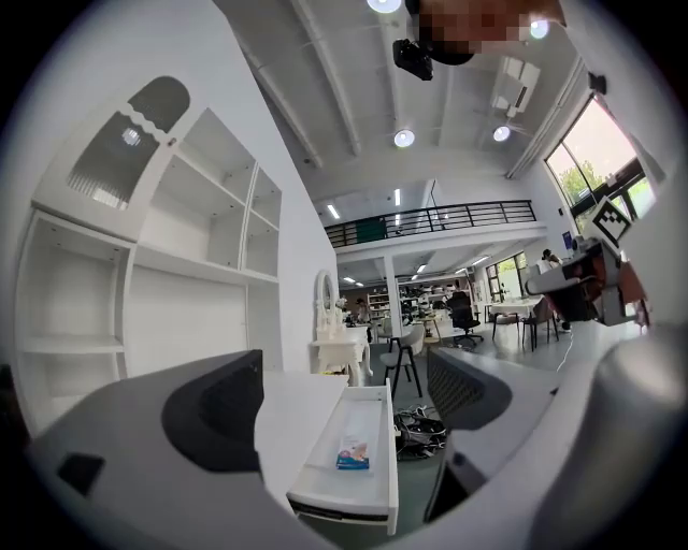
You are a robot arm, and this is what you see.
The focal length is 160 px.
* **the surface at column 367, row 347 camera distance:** 216 cm
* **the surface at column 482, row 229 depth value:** 365 cm
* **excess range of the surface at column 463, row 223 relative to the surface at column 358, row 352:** 261 cm
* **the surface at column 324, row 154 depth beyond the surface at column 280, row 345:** 387 cm
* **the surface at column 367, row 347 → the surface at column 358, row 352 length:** 73 cm
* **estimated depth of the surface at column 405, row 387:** 173 cm
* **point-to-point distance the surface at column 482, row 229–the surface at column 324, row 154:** 541 cm
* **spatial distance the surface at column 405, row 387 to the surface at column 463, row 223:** 467 cm
